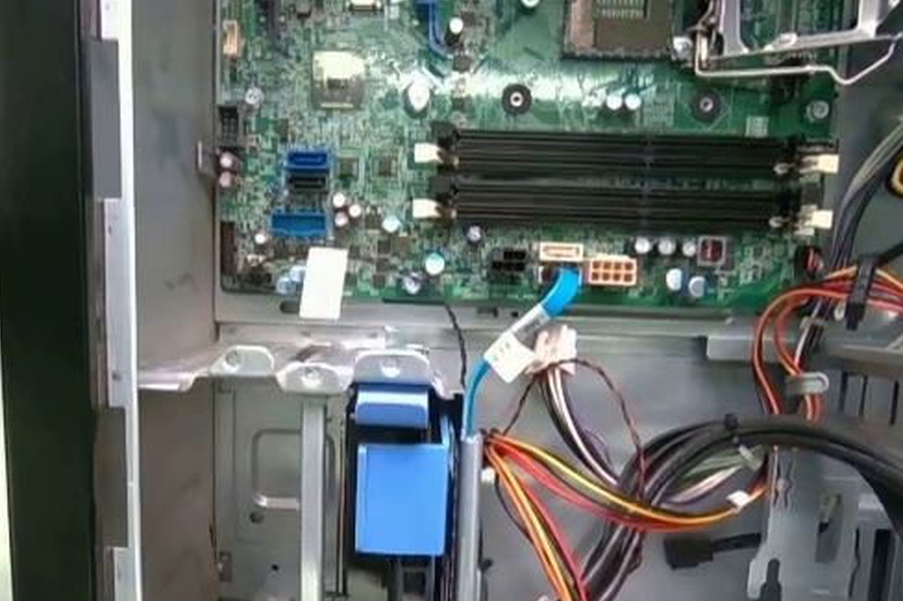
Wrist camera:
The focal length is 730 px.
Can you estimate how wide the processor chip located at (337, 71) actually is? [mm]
20 mm

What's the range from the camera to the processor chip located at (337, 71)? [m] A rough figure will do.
0.29 m

